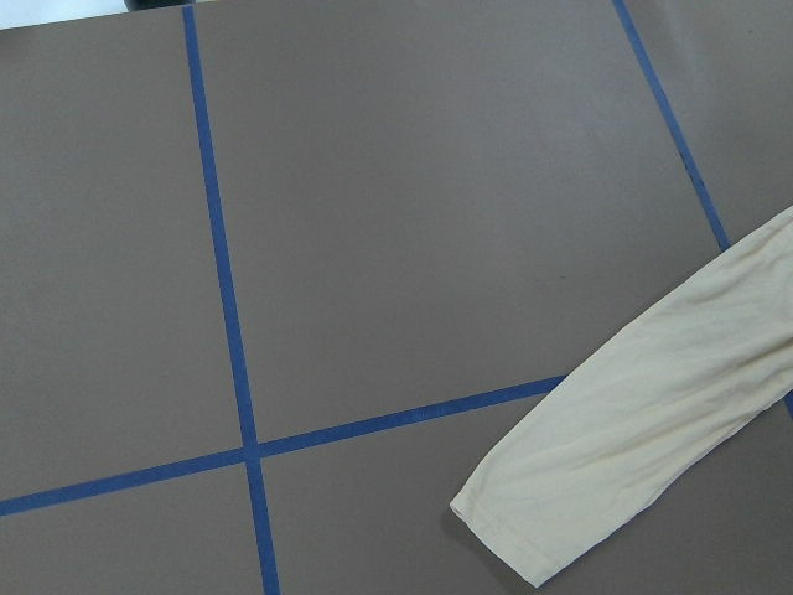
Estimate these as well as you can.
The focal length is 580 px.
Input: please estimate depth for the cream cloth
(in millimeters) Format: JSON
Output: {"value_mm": 443}
